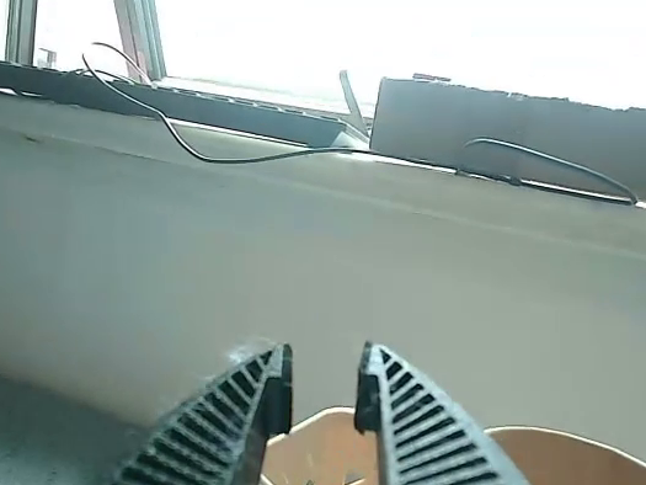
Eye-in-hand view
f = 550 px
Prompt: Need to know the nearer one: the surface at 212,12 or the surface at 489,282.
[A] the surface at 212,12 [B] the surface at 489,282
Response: B

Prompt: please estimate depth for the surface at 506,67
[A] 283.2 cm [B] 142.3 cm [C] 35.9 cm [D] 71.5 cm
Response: D

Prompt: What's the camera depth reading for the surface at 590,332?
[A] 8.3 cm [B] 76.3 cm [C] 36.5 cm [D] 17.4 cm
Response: C

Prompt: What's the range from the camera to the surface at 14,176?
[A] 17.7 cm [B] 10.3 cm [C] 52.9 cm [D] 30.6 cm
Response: C

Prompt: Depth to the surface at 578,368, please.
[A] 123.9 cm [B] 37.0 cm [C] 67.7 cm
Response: B

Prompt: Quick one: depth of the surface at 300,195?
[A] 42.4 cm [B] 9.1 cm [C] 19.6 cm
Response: A

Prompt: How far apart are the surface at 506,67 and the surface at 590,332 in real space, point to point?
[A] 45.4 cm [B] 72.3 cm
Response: A

